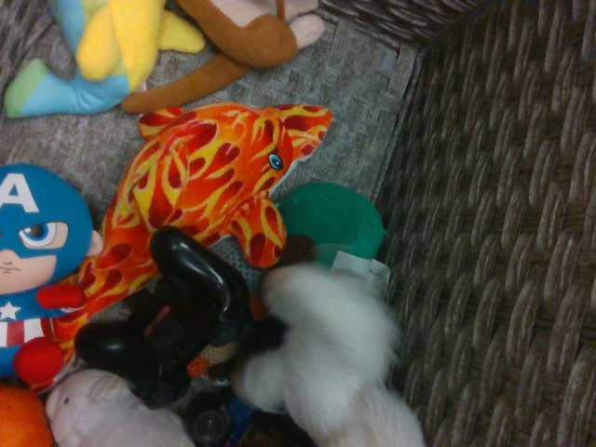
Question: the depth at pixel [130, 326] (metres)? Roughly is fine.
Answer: It's roughly 0.40m from the lens.

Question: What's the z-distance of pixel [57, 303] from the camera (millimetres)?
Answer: Close to 346mm.

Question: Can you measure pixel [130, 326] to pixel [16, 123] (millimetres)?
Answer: I get 156mm.

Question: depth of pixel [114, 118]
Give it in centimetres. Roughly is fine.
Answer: Roughly 39cm from the viewpoint.

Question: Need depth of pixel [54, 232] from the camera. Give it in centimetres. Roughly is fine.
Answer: I'd estimate 34cm.

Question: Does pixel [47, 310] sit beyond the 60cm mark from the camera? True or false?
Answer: false

